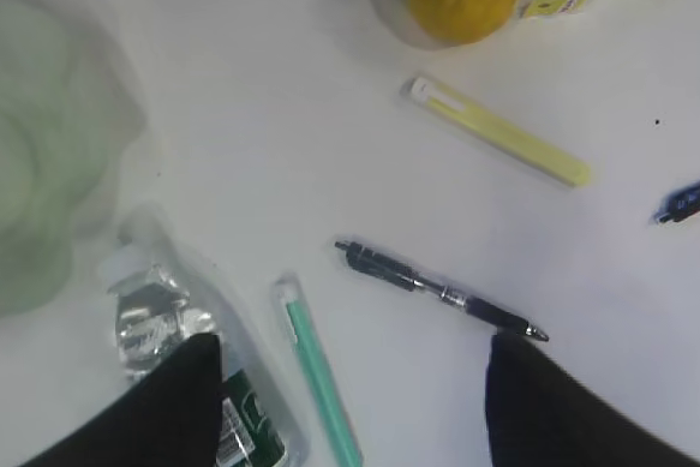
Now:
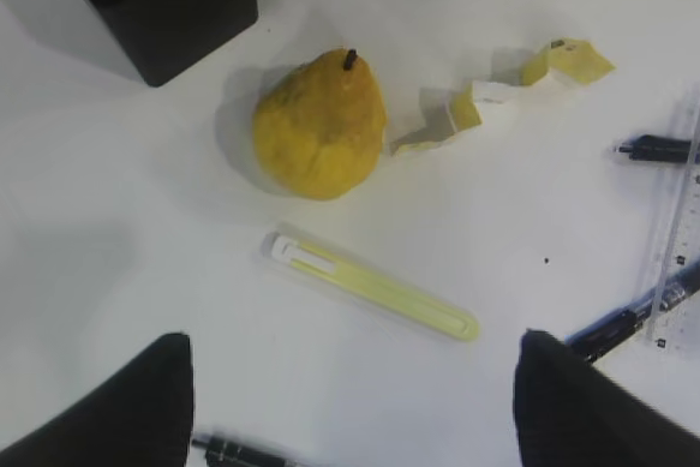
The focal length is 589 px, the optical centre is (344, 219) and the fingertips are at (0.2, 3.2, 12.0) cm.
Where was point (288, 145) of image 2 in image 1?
out of view
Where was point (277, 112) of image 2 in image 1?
out of view
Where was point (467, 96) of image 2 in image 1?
out of view
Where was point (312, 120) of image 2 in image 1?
out of view
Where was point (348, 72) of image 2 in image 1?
out of view
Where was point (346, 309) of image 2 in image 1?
[472, 147]
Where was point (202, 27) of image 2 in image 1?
out of view
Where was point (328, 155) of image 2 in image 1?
out of view
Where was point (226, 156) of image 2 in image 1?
[376, 13]
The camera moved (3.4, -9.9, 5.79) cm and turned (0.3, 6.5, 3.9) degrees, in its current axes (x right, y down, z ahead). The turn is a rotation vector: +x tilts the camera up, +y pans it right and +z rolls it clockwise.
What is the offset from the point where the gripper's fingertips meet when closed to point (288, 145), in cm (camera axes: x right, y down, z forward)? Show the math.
Match in image 1: out of view, so can't triangulate
Estimated depth ≈ 28.4 cm
Right of the camera = (x - centre x) × depth / focal length = (288 - 344) × 28.4 / 589 = -2.7 cm
Down from the camera = (y - centre y) × depth / focal length = (145 - 219) × 28.4 / 589 = -3.6 cm
From the fingertips = (right, down, depth) - fingertips = (-2.7, -3.6, 28.4) - (0.2, 3.2, 12.0) = (-2.9, -6.8, 16.4) cm
Between the fingers? no
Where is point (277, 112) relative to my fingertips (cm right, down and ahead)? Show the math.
Match in image 1: out of view, so can't triangulate
Estimated depth ≈ 28.4 cm
Right of the camera = (x - centre x) × depth / focal length = (277 - 344) × 28.4 / 589 = -3.2 cm
Down from the camera = (y - centre y) × depth / focal length = (112 - 219) × 28.4 / 589 = -5.2 cm
From the fingertips = (right, down, depth) - fingertips = (-3.2, -5.2, 28.4) - (0.2, 3.2, 12.0) = (-3.4, -8.4, 16.4) cm
Between the fingers? no
